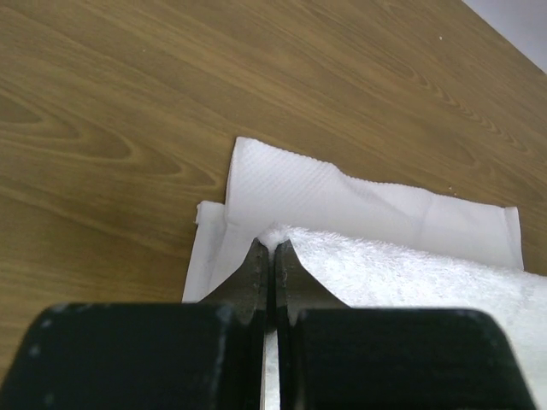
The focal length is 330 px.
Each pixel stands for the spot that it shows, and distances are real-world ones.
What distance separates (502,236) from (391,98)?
0.23m

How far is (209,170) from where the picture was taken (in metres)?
0.26

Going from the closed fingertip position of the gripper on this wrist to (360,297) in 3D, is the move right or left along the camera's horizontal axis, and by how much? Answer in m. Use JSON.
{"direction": "right", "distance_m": 0.048}

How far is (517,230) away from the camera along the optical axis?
1.419 feet

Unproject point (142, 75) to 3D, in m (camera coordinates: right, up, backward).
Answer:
(-0.099, 0.096, -0.250)

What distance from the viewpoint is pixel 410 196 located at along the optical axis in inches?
13.92

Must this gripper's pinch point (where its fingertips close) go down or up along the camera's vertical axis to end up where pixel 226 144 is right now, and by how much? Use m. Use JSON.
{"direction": "up", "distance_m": 0.065}

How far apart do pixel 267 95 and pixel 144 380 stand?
0.950 ft

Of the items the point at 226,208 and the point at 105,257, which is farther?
the point at 226,208

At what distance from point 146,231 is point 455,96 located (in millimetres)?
410

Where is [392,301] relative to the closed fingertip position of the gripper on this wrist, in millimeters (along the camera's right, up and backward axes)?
(69, -38, -36)

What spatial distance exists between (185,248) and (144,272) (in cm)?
3.2

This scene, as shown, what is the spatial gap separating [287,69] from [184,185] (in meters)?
0.15

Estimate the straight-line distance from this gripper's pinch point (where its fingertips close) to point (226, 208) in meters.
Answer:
0.12

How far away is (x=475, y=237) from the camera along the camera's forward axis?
390mm

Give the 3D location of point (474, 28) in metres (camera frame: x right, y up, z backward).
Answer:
(0.296, 0.256, -0.485)

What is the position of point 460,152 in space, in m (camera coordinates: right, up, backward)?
(0.231, 0.062, -0.409)

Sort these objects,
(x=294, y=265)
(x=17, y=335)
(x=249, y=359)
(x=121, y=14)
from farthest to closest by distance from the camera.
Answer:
(x=121, y=14) > (x=17, y=335) > (x=294, y=265) > (x=249, y=359)

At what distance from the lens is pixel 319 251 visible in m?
0.17

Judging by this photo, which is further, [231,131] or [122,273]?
[231,131]

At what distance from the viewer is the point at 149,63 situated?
254 mm

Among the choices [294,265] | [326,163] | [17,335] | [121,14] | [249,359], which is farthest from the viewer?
[326,163]

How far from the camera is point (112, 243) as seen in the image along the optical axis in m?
0.22

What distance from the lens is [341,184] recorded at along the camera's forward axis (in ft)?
1.03

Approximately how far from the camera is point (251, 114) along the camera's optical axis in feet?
0.94

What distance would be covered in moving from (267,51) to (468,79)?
31.0 centimetres

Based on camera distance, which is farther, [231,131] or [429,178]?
[429,178]
